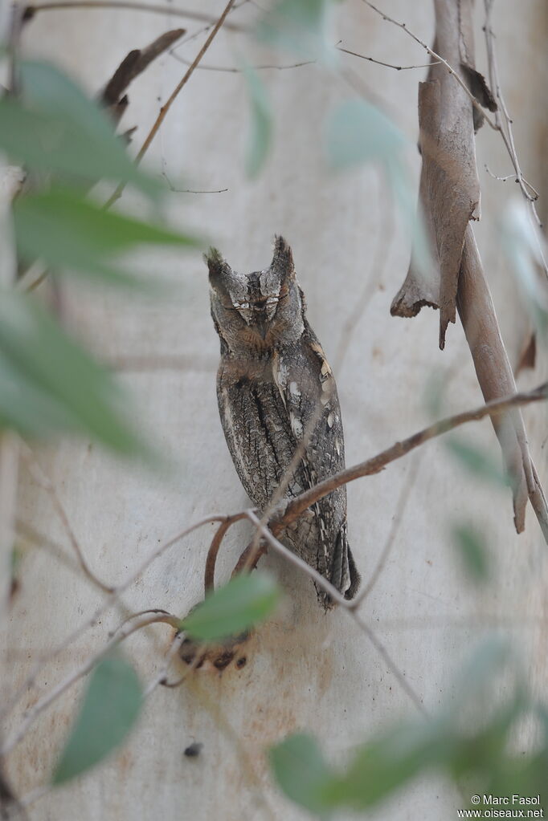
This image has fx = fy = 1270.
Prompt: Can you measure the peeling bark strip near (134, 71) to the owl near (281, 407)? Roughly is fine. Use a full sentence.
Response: The owl near (281, 407) lies at a distance from the peeling bark strip near (134, 71) of about 0.20 metres.

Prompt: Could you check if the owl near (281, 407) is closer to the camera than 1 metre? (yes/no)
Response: Yes

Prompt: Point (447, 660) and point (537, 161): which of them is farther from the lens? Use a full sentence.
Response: Of point (447, 660) and point (537, 161), the camera is farther from point (537, 161).

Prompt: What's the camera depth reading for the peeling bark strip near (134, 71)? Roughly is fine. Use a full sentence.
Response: Measured from the camera, the peeling bark strip near (134, 71) is 0.69 metres away.

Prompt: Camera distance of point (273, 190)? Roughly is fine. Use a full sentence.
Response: Along the camera's viewing axis, point (273, 190) is 0.76 metres out.

